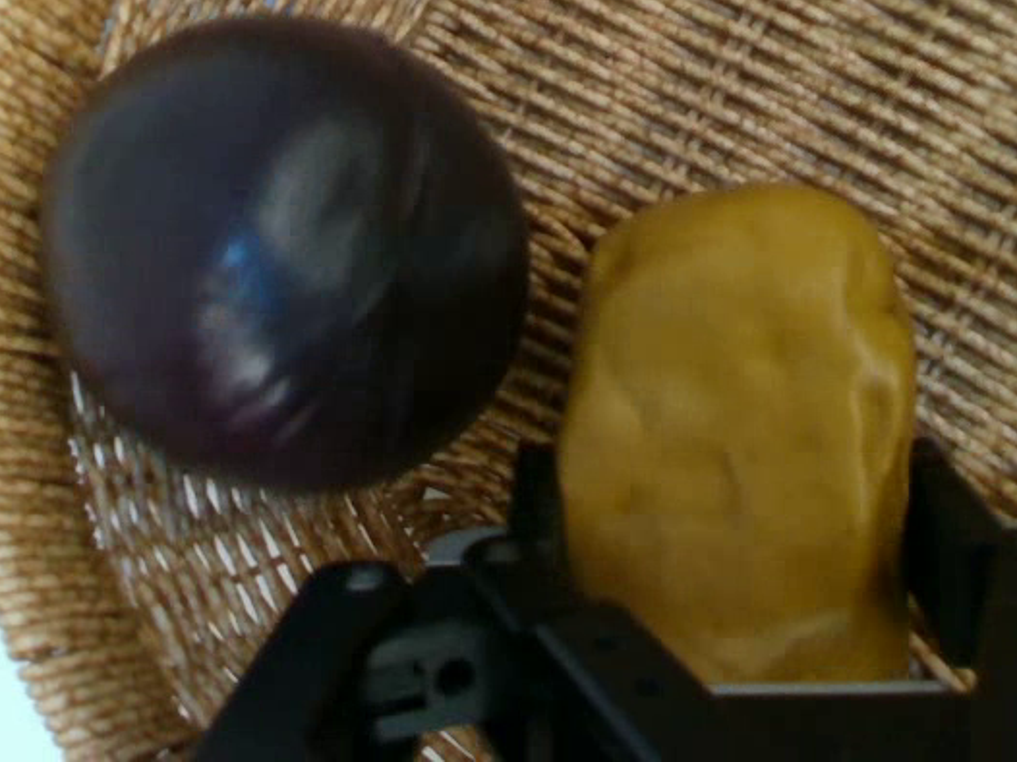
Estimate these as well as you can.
Suppose the image is rotated so its right edge becomes the top edge. Would the yellow-brown oblong potato be below or above the dark purple round fruit located at 285,229?

Above

If the robot shifts sideways to the camera's right, does it go away from or toward the yellow-brown oblong potato?

Toward

